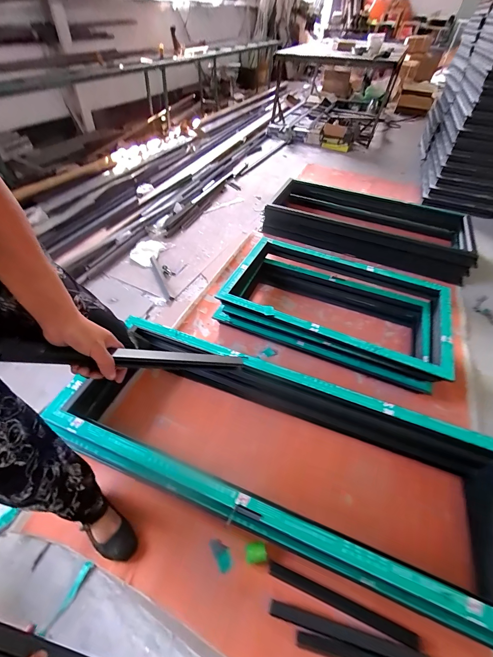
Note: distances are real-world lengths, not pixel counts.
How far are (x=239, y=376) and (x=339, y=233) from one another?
120.5 cm

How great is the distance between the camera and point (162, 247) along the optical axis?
184.8cm

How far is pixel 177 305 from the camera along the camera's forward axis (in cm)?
152.9

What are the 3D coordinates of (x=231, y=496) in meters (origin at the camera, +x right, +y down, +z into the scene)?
(-0.040, 0.450, 0.788)

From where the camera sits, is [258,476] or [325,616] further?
[258,476]

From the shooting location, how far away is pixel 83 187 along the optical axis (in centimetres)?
235.0

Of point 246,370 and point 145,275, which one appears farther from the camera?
point 145,275

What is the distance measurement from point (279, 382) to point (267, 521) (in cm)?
43.7

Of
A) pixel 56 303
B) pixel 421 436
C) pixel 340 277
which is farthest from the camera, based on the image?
pixel 340 277

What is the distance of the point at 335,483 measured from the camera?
99.7 cm

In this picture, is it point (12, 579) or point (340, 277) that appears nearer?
point (12, 579)

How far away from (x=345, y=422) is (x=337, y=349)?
304mm

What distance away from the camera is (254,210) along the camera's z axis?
7.455ft

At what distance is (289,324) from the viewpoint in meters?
1.226

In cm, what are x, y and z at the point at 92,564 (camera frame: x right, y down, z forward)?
(-44.0, 67.1, 82.8)

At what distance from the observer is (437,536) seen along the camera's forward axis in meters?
0.924

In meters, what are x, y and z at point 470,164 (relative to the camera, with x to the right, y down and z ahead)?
(1.621, -1.196, 2.121)

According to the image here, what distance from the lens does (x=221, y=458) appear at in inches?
42.83

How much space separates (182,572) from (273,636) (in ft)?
0.908

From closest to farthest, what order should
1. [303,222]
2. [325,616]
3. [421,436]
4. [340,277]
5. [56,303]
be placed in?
[56,303], [325,616], [421,436], [340,277], [303,222]

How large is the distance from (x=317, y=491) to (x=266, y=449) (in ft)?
0.702

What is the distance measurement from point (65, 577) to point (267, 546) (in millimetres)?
575

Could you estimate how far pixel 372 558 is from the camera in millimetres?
722
